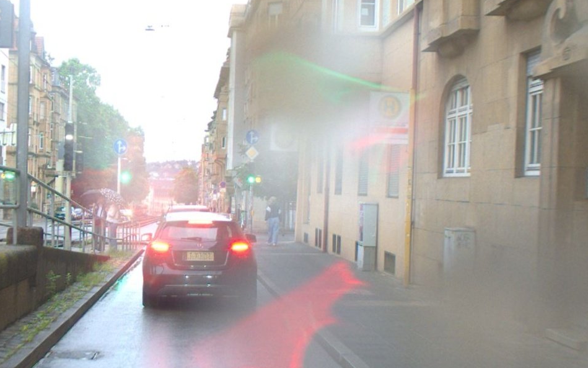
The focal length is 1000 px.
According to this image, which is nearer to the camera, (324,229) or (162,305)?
(162,305)

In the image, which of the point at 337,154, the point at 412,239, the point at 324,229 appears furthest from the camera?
the point at 324,229

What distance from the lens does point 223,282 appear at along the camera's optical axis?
575 inches

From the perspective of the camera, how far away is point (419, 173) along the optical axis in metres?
19.5

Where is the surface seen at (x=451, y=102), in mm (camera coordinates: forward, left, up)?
(17876, -2744, 1361)

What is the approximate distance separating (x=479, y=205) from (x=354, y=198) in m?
11.7

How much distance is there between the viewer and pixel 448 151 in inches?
700

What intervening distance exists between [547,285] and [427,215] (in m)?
6.83

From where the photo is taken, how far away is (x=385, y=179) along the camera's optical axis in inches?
898

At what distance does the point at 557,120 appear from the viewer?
11.8m

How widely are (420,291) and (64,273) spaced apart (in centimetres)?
618

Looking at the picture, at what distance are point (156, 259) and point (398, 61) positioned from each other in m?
9.03

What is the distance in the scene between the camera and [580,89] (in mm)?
11643

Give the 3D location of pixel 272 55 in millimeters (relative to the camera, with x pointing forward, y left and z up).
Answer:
(65583, 1389, 7971)

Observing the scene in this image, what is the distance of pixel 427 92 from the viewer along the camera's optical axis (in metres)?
19.0

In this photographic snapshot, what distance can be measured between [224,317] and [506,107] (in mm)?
4881

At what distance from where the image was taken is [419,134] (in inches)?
772

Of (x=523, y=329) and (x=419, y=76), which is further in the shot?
(x=419, y=76)

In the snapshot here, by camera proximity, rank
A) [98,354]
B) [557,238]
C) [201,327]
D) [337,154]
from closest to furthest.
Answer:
[98,354], [557,238], [201,327], [337,154]

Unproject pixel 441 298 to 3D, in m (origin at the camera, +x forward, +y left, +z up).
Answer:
(16.42, -2.38, -1.77)

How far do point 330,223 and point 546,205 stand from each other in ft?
63.8

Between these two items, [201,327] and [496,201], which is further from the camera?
[496,201]

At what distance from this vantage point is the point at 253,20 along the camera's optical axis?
75832mm
